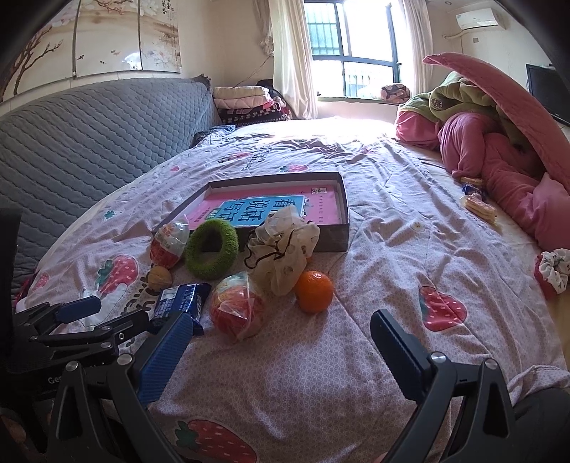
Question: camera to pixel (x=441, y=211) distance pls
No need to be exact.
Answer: It's about 0.32 metres away.

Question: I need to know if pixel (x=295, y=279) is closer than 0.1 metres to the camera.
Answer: no

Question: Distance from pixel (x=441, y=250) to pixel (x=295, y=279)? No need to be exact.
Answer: About 0.22 metres apart.

